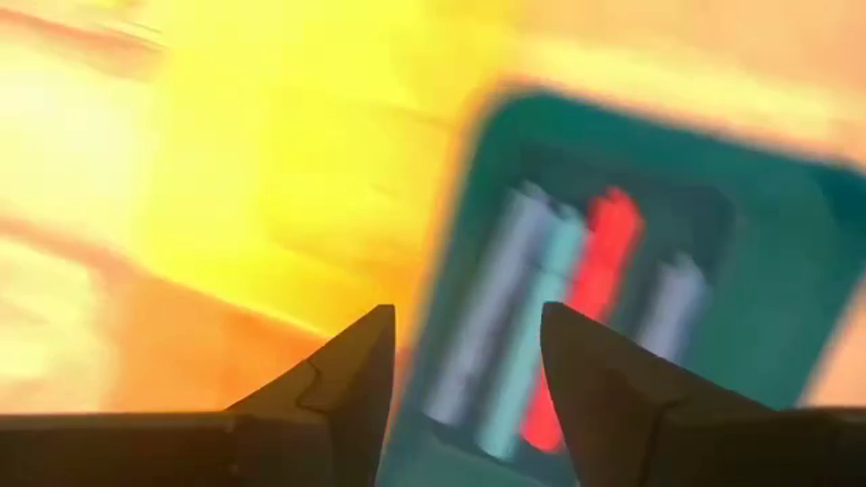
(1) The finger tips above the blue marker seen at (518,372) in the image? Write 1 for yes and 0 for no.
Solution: 1
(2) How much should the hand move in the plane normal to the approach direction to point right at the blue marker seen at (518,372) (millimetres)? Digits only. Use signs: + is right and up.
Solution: (34, -80)
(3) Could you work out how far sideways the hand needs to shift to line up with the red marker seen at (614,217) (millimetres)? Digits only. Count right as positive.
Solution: 73
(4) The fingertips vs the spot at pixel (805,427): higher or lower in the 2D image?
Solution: higher
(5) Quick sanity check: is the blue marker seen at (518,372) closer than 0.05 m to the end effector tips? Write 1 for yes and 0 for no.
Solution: 0
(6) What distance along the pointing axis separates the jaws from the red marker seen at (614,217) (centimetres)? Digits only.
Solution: 9.4
